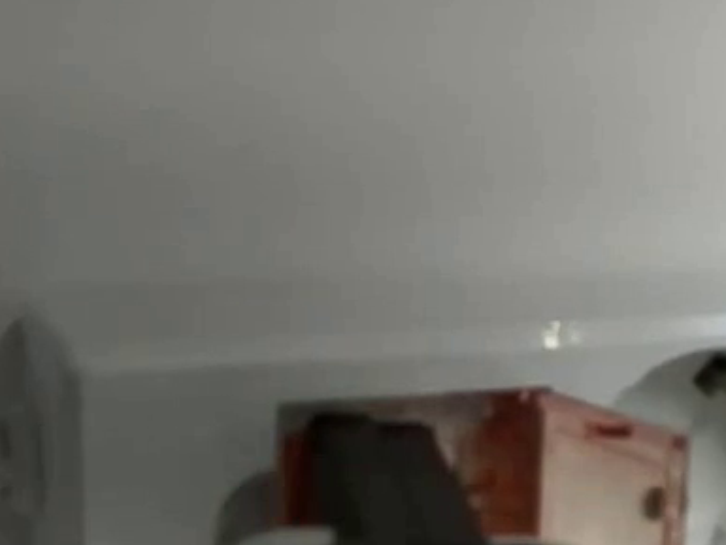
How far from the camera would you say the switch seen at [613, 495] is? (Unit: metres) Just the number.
0.174
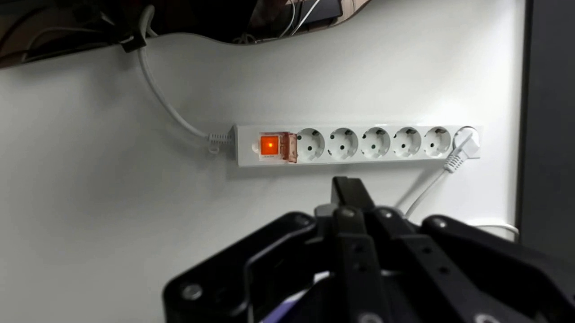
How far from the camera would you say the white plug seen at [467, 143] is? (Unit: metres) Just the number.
0.409
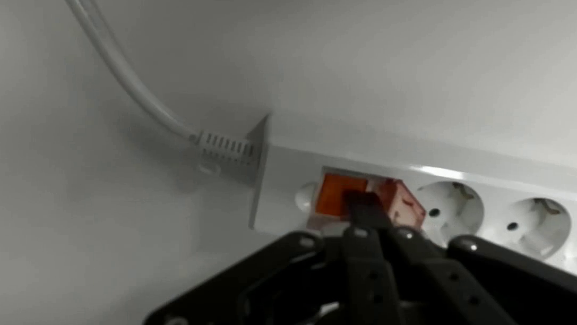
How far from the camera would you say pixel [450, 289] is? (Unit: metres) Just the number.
0.091
